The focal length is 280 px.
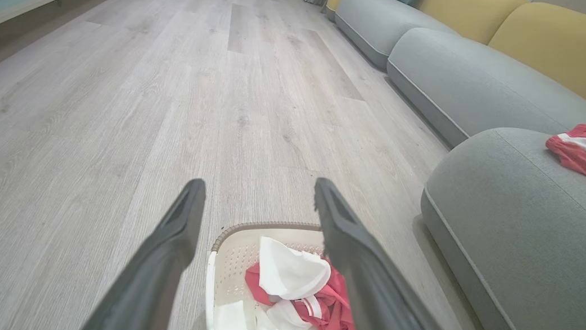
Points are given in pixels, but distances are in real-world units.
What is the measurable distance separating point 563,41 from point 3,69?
2.519 meters

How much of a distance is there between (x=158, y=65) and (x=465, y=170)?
47.57 inches

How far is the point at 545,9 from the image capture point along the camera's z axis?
1574 mm

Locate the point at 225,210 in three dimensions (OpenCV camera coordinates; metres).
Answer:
(-0.174, 0.114, 0.690)

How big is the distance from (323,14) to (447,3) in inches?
53.48

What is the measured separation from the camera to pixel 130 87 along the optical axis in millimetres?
972

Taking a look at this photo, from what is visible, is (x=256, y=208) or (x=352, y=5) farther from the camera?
(x=352, y=5)

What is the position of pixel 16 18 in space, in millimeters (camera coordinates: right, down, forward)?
(-1333, -707, 1123)

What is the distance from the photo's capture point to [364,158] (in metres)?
1.052

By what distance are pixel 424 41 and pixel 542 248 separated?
1359mm

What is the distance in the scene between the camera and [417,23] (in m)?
1.764

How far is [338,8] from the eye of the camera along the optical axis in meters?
2.706

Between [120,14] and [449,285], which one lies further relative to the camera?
[120,14]

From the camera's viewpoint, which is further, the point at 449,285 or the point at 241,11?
the point at 241,11

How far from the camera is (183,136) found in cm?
85.3

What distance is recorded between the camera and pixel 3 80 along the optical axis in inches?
31.19

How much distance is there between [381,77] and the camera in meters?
1.897

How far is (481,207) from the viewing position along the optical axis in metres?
0.623

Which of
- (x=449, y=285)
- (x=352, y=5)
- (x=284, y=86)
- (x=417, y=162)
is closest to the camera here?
(x=449, y=285)

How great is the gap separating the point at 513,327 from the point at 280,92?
43.27 inches

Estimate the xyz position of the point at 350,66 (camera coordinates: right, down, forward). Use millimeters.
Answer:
(389, -683, 1907)

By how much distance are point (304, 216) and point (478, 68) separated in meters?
1.053

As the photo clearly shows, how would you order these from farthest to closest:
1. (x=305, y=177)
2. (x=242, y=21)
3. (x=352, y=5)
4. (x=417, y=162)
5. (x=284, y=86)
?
(x=352, y=5) → (x=242, y=21) → (x=284, y=86) → (x=417, y=162) → (x=305, y=177)
